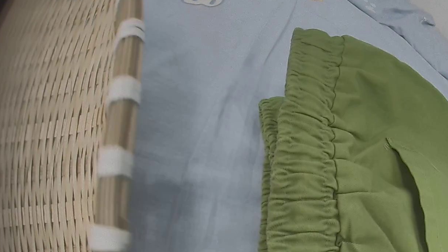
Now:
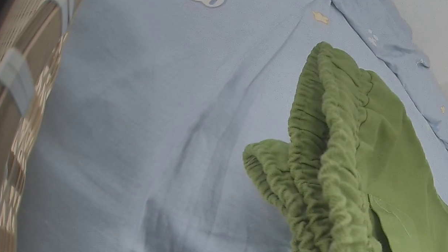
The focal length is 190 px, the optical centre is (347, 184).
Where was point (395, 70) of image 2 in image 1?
[400, 32]
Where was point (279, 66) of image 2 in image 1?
[288, 42]
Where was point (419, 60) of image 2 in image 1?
[423, 19]
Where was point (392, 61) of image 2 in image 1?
[396, 24]
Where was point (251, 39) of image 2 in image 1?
[256, 24]
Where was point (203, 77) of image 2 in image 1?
[223, 60]
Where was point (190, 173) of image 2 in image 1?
[227, 135]
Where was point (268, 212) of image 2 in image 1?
hidden
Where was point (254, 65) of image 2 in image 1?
[265, 44]
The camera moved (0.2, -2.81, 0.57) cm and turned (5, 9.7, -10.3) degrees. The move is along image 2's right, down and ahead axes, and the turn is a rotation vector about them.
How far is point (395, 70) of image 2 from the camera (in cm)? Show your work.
In image 1: (400, 32)
Lens distortion: too large to triangulate
Depth by eye ≈ 42.8 cm
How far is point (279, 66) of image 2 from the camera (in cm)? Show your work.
In image 1: (288, 42)
Lens distortion: too large to triangulate
Depth by eye ≈ 15.1 cm
